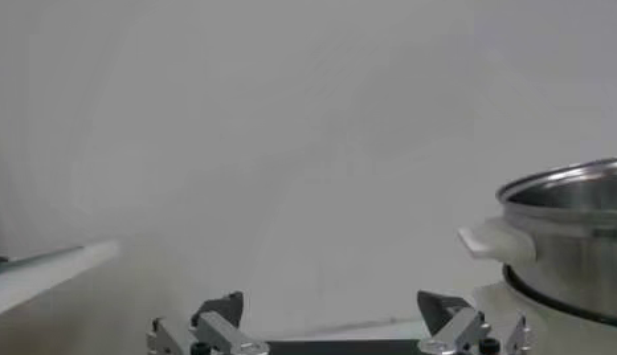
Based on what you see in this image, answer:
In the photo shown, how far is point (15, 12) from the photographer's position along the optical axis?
0.718 m

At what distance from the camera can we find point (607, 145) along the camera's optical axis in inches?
24.86

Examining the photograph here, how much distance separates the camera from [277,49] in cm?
67.4

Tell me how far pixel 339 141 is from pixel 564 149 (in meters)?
0.331

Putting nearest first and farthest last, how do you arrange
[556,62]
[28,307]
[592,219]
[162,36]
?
[592,219] → [556,62] → [162,36] → [28,307]

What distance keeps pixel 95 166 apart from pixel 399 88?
50.6 centimetres

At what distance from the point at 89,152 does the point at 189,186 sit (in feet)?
0.593

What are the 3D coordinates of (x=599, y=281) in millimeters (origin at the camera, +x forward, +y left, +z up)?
(273, -186, -66)

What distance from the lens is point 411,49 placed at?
65.3 cm

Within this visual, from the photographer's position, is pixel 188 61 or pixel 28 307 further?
pixel 28 307

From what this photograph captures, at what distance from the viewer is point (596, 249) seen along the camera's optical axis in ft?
0.888

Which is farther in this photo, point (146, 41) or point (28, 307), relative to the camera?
point (28, 307)

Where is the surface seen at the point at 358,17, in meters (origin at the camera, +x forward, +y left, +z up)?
(0.659, -0.074, 0.237)

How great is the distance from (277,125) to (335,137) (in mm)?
92

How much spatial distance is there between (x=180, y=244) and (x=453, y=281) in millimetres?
442

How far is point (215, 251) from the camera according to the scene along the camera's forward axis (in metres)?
0.708

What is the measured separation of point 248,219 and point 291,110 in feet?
0.607

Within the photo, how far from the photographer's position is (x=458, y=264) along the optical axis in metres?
0.666

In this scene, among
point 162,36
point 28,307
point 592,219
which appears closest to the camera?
point 592,219

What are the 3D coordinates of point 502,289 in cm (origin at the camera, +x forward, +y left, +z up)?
(37.5, -17.0, -9.8)

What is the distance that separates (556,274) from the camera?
305 mm

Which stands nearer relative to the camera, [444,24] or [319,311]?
[444,24]

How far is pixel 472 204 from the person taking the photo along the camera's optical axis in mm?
658
